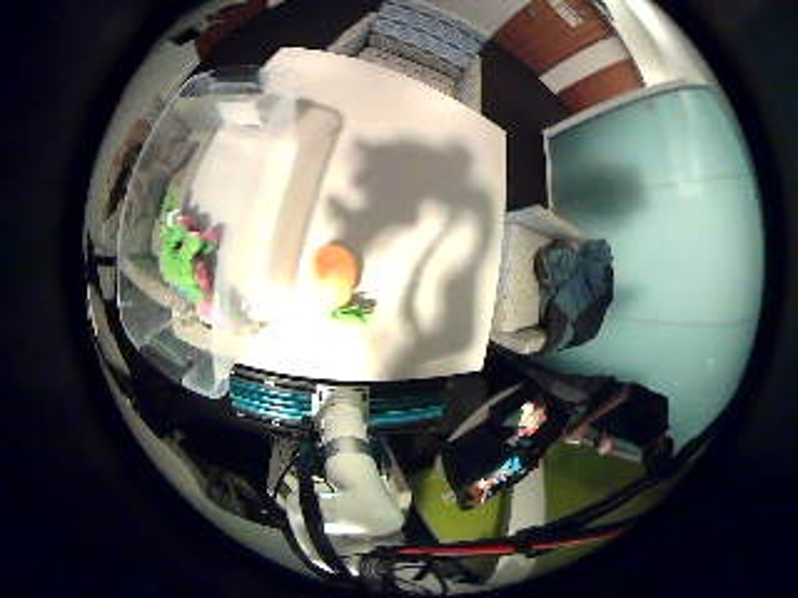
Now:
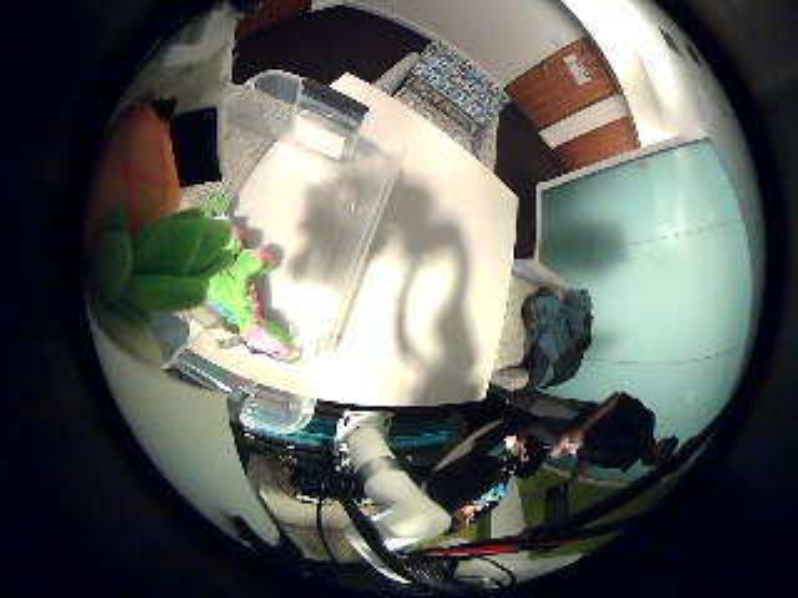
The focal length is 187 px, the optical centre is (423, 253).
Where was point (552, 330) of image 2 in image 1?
[569, 285]
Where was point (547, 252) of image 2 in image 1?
[560, 201]
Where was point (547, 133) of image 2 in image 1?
[548, 78]
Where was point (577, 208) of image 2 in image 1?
[587, 152]
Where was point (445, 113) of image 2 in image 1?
[417, 63]
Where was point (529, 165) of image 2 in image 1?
[530, 110]
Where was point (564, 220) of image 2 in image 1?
[575, 166]
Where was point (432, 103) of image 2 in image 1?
[401, 55]
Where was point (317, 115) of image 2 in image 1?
[230, 95]
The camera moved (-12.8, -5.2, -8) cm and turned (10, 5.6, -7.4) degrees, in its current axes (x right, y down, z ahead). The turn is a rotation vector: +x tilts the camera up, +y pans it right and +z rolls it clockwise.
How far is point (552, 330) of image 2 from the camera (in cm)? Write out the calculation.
In image 1: (569, 285)
Lens distortion: too large to triangulate
Depth by eye ≈ 117.1 cm
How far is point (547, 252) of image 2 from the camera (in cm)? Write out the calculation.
In image 1: (560, 201)
Lens distortion: too large to triangulate
Depth by eye ≈ 222.0 cm
